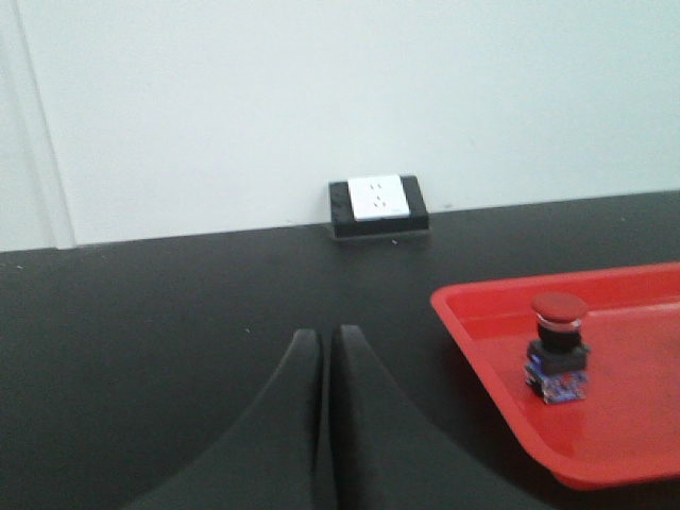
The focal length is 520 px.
In camera coordinates, pixel (x=369, y=408) has a depth of 0.083 m.
In this image, the depth of pixel (x=139, y=188) is roughly 0.857 m.
The estimated distance from pixel (x=139, y=188) to pixel (x=439, y=461) is 0.858 m.
The camera's distance to pixel (x=89, y=247) comes out to 0.864 m.
